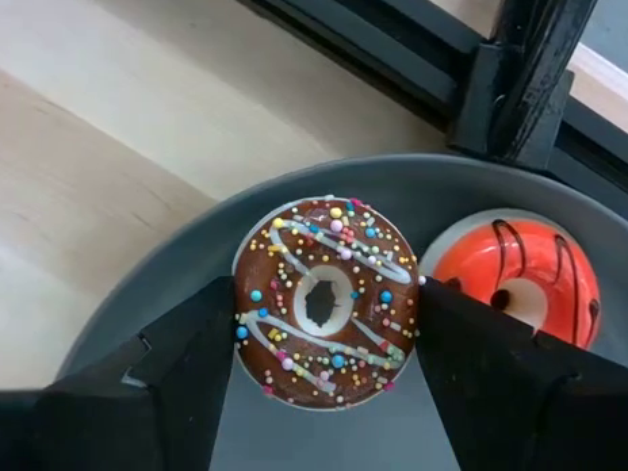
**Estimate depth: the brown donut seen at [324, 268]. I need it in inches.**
Approximately 3.9in.

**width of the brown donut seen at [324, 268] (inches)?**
I'd say 1.6in.

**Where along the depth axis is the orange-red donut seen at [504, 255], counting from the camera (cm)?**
Close to 11.1cm.

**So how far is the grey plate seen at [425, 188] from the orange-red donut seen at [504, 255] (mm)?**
Just about 26mm.

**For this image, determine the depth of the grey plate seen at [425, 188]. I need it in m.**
I'd estimate 0.117m.

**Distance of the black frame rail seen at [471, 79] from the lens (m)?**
About 0.106m.

